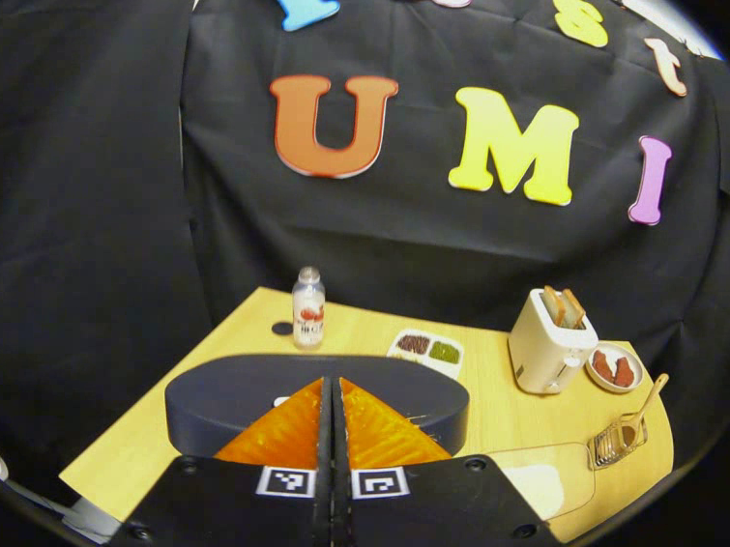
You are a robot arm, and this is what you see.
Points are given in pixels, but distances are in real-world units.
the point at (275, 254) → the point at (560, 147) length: 83.5 cm
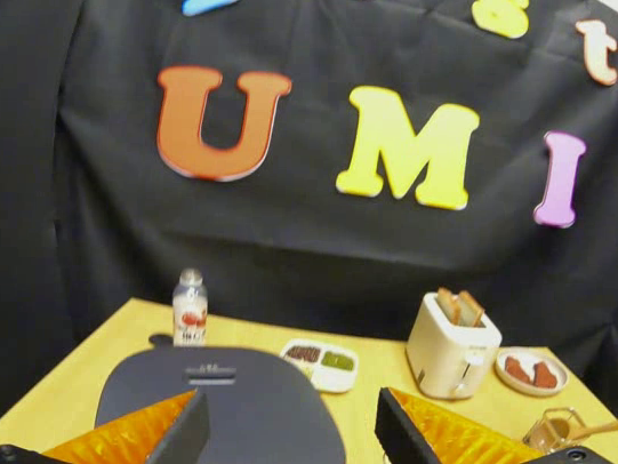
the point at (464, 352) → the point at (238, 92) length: 76.9 cm
